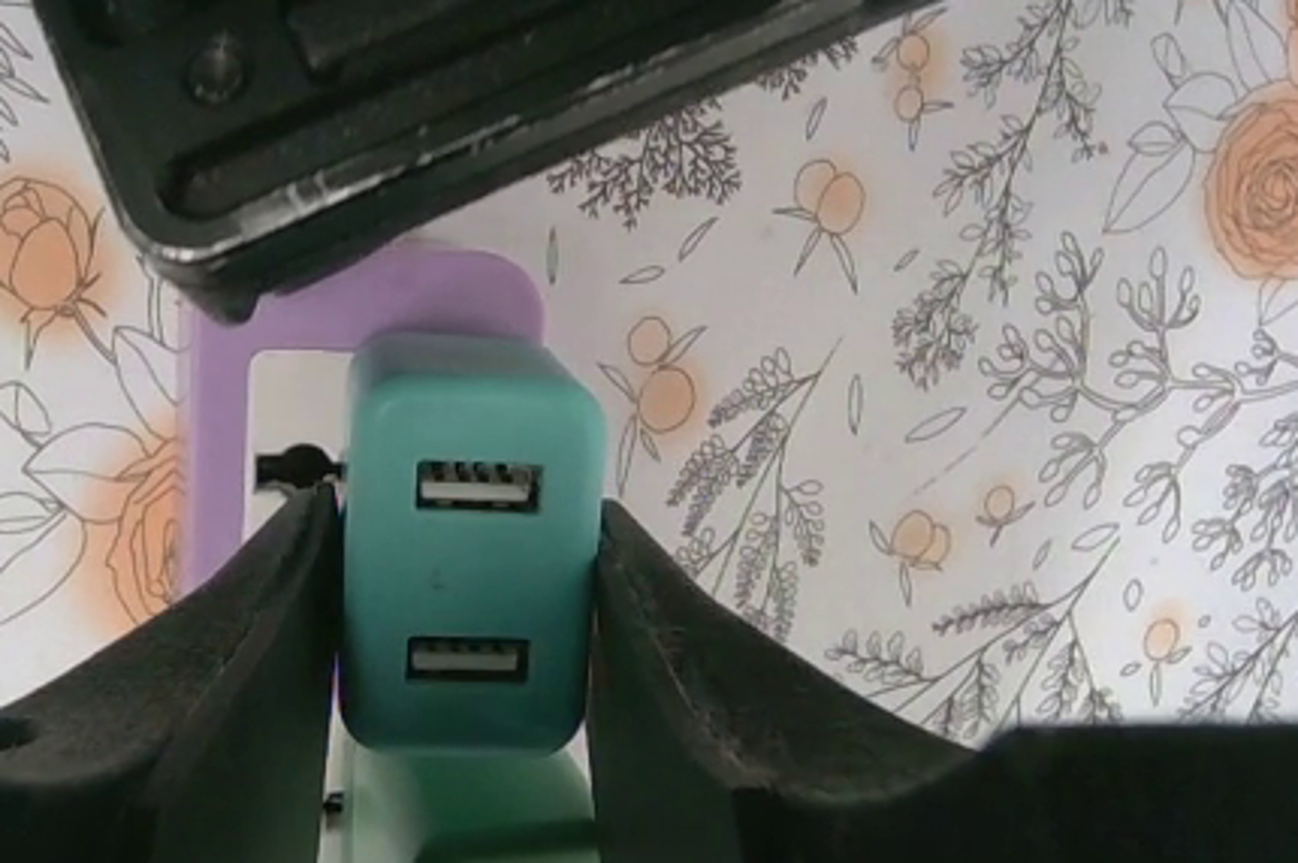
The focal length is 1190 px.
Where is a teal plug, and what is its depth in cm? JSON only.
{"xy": [478, 442], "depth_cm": 12.0}
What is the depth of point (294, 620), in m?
0.11
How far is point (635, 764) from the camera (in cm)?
9.6
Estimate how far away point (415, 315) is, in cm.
16.3
